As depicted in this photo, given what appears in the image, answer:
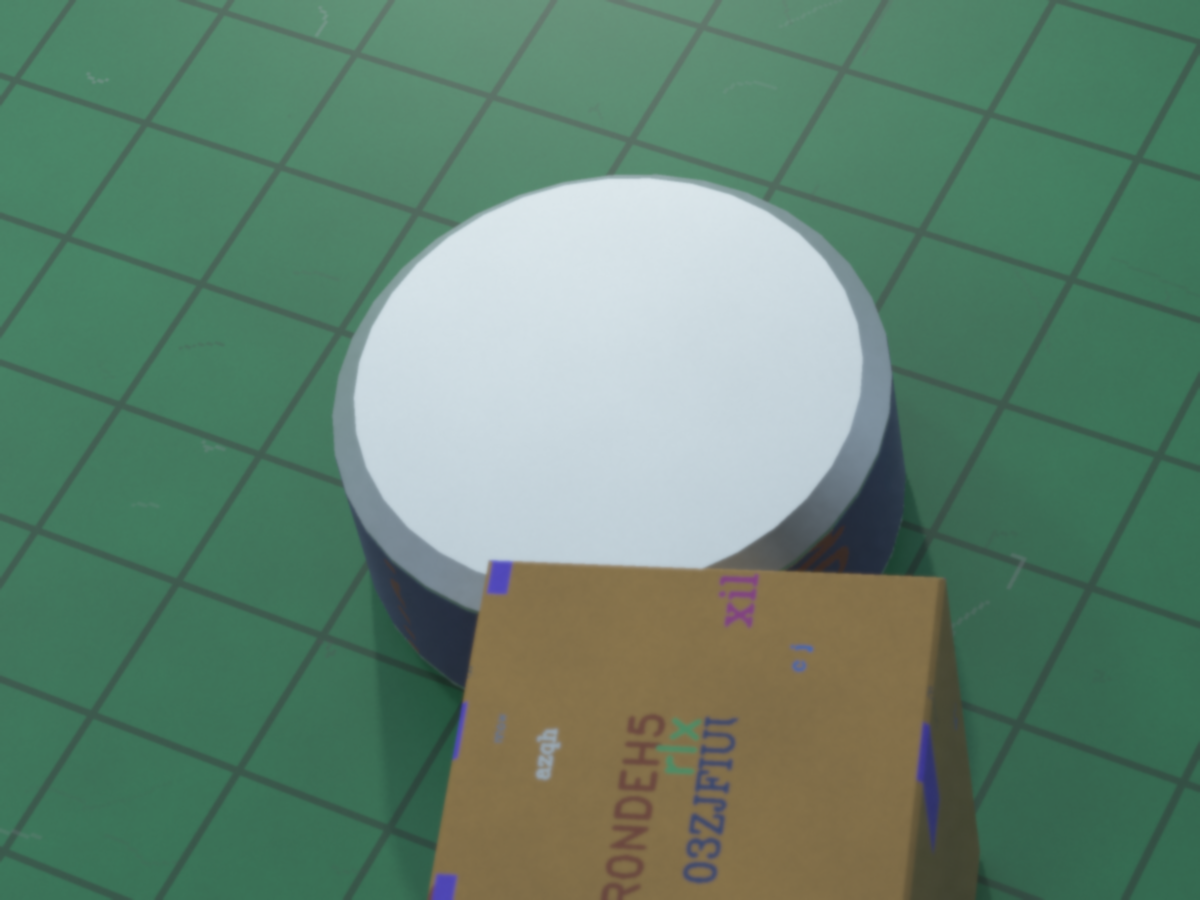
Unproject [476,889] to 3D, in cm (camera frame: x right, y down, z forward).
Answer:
(-1.6, 5.7, 59.3)

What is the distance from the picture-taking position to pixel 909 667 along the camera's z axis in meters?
0.605

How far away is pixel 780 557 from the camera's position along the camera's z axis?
66.8cm

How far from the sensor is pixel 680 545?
66.8cm

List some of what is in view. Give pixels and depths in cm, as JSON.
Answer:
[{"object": "can", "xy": [615, 401], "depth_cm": 68.4}]

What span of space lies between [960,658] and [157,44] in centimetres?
19.0

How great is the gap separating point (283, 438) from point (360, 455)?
1.96 inches

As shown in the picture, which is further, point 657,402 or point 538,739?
point 657,402

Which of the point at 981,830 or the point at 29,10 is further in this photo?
the point at 29,10

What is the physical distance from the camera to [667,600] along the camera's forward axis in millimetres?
616

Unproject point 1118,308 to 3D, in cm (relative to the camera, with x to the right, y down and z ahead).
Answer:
(8.2, -2.2, 72.6)

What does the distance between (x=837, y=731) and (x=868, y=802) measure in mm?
12

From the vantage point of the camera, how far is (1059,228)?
73.7 centimetres

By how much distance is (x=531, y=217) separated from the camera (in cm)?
70.7

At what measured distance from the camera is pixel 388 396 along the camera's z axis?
0.691 meters

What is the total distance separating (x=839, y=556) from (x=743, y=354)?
1.34 inches

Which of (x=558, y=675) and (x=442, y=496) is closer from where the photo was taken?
(x=558, y=675)

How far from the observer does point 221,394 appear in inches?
29.12
